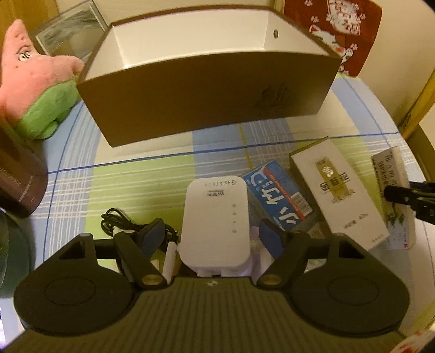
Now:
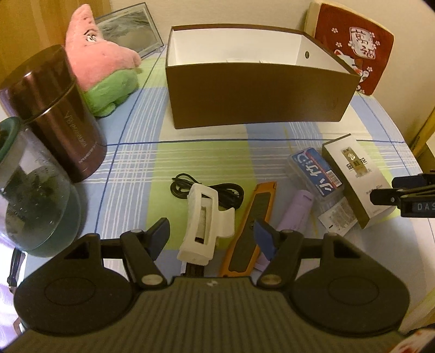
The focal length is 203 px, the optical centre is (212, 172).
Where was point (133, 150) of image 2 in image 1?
[70, 177]
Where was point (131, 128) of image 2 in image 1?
[70, 151]
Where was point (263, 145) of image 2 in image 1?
[212, 158]
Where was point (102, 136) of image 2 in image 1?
[41, 165]
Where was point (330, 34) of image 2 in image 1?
[303, 8]
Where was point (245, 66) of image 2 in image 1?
[171, 63]
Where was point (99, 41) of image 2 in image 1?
[30, 59]
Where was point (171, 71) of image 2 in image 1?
[86, 87]
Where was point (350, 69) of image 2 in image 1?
[329, 50]
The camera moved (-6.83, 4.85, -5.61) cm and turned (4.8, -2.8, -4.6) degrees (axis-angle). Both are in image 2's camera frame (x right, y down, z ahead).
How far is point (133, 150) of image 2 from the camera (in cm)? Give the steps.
Match in image 1: (70, 177)
Lens distortion: too large to triangulate
Depth by eye ≈ 30.9 cm
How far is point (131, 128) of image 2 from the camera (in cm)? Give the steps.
Match in image 1: (70, 151)
Lens distortion: too large to triangulate
Depth by eye ≈ 33.7 cm
